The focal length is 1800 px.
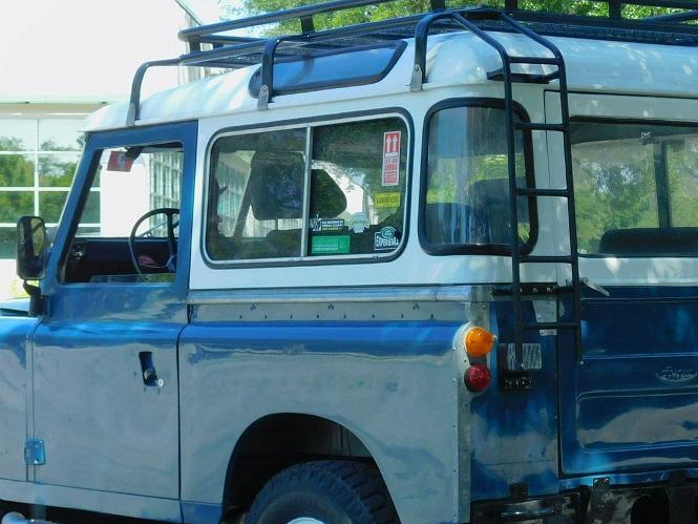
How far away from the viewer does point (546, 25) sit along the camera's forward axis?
6.79 meters

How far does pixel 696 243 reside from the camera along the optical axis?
6721 millimetres

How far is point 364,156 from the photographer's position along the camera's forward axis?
6481 mm

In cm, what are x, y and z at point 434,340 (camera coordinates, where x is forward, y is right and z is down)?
(584, 28, 26)

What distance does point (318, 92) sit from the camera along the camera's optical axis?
667 cm

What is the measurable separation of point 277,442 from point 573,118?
1.68 m

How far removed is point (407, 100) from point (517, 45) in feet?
1.40

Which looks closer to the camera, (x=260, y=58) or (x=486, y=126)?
(x=486, y=126)

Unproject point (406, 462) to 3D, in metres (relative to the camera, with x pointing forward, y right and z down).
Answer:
(5.93, 0.19, 0.66)

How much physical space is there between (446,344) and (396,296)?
43cm

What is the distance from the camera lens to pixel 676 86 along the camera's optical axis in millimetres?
6674

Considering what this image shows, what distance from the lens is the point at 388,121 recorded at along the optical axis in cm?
638

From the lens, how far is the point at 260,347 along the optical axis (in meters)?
6.58

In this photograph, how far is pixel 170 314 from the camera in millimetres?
7238

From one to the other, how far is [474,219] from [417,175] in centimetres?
29

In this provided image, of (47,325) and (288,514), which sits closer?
(288,514)

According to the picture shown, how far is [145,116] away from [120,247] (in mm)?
702

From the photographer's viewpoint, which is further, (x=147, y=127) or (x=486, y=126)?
(x=147, y=127)

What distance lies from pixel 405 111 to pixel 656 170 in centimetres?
103

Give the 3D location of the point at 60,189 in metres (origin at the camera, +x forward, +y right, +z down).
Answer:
(44.18, -7.04, -1.76)

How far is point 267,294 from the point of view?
680cm
